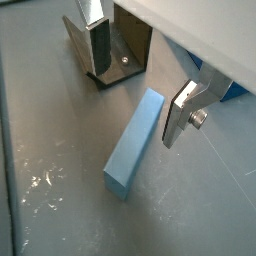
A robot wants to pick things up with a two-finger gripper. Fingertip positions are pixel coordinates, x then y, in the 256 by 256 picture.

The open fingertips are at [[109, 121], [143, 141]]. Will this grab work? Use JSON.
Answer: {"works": false, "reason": "finger_hits_object"}

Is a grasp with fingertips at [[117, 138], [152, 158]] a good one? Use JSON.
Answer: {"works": true}

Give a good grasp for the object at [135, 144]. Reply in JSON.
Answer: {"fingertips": [[119, 135], [152, 158]]}

